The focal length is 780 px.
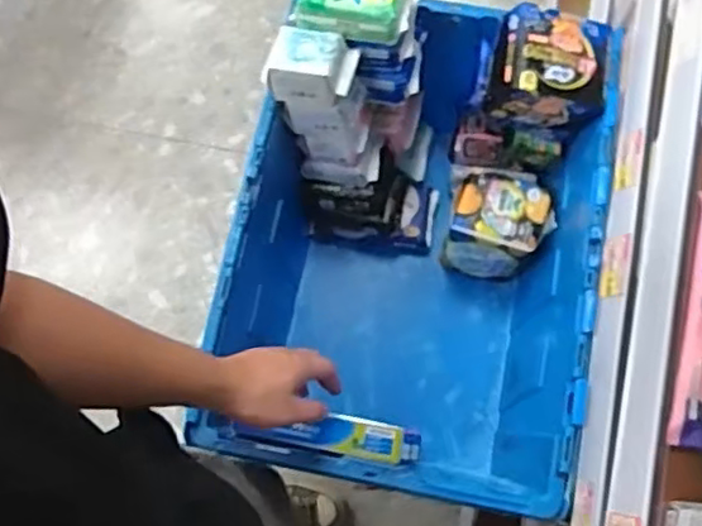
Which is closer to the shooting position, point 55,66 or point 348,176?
point 348,176

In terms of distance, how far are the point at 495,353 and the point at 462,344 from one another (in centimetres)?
4.9

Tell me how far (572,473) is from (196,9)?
1.470 meters

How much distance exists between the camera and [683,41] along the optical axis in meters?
0.750

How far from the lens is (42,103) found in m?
1.826

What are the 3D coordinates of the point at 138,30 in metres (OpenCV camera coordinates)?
(-0.517, -0.565, 1.881)

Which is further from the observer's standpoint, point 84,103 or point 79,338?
point 84,103

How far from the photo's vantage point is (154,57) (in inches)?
72.98

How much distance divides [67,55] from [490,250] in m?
1.299

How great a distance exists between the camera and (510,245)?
1.002m

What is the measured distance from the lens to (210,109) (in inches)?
71.01

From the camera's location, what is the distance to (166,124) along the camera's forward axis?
1.802 metres

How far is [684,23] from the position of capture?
0.766 m

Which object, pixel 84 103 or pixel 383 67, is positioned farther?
pixel 84 103

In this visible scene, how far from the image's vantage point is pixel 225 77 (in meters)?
1.821

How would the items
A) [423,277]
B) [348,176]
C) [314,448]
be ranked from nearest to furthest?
1. [314,448]
2. [348,176]
3. [423,277]

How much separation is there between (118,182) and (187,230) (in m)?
0.200

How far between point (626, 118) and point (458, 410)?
472mm

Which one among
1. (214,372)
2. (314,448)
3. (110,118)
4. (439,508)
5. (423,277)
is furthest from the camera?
(110,118)

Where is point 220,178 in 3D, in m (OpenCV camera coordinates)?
(-0.295, -0.191, 1.754)

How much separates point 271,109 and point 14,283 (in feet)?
1.505

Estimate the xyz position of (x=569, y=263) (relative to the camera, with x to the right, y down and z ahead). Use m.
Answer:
(0.285, 0.001, 1.012)

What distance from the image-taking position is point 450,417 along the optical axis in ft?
3.678
